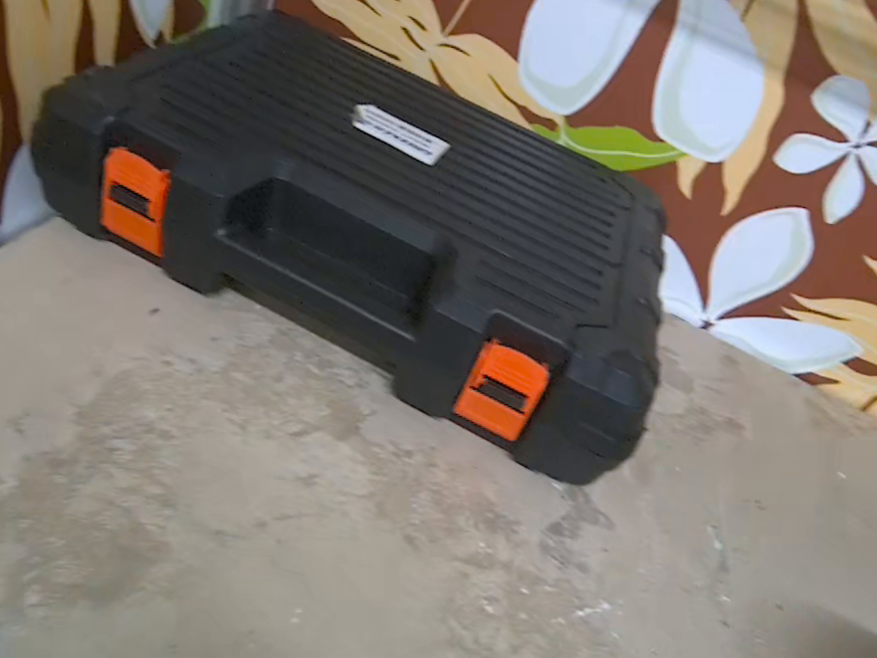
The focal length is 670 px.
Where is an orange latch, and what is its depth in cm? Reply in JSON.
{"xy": [510, 378], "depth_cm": 33.8}
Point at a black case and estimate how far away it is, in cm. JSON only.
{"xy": [496, 246], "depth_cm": 38.1}
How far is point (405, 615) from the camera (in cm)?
29.1
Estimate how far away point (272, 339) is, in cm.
38.6
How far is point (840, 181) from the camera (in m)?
0.501
